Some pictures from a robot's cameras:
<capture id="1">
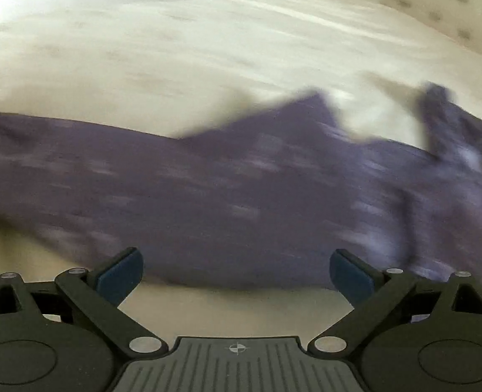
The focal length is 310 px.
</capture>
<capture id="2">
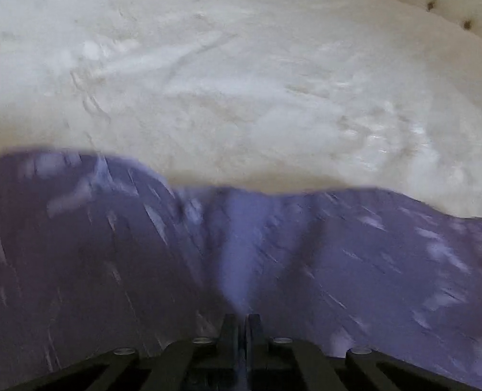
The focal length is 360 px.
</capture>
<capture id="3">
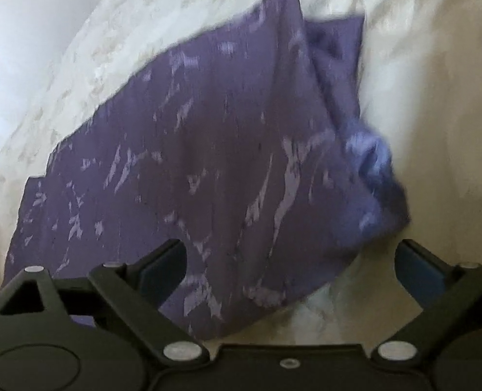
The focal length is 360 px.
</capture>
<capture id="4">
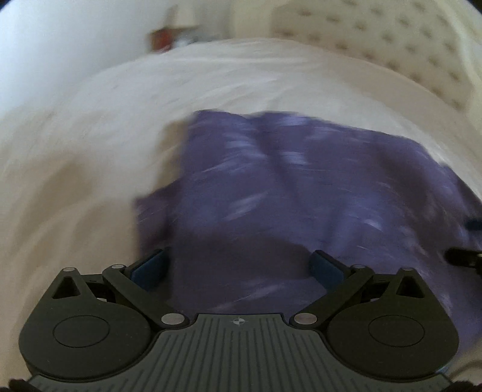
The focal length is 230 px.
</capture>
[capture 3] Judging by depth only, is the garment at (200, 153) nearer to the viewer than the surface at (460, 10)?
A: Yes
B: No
B
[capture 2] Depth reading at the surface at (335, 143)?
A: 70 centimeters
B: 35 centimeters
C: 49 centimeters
B
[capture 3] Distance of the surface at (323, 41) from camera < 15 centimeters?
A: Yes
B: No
B
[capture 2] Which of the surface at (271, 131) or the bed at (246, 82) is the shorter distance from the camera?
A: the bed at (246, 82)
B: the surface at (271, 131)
B
